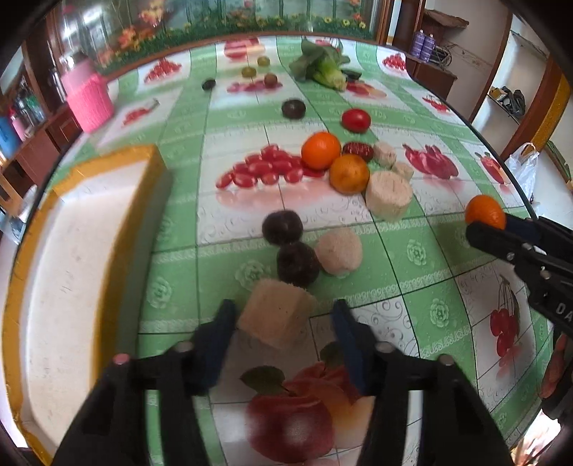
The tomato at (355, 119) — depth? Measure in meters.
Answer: 0.199 meters
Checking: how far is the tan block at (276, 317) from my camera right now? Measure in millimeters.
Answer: 100 millimeters
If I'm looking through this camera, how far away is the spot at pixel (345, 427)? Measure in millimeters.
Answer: 95 millimeters
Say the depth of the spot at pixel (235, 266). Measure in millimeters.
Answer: 142 millimeters
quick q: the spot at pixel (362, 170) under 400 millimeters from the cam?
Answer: Yes
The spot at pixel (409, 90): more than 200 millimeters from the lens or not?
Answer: Yes
